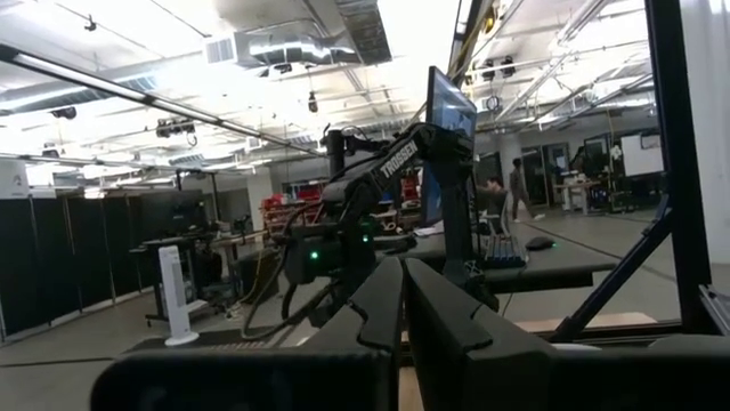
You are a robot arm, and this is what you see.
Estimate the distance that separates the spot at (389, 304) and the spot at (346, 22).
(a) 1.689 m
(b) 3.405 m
(b)
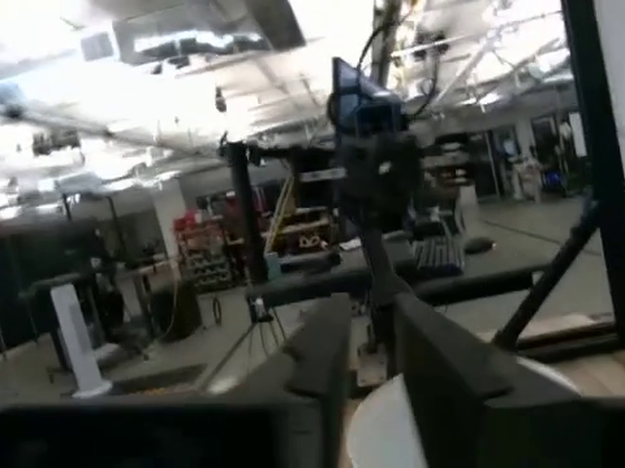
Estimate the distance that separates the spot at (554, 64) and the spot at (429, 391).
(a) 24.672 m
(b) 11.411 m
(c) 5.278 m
(c)
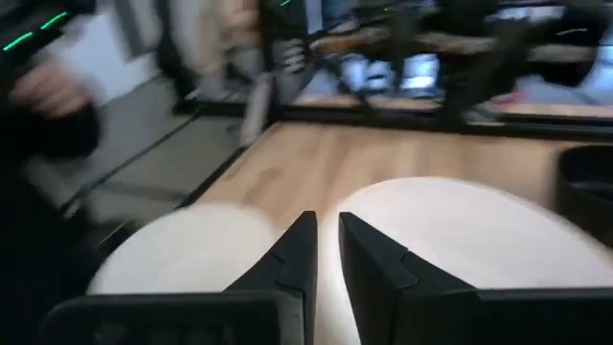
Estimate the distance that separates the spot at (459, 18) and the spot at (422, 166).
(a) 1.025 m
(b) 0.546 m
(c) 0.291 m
(c)
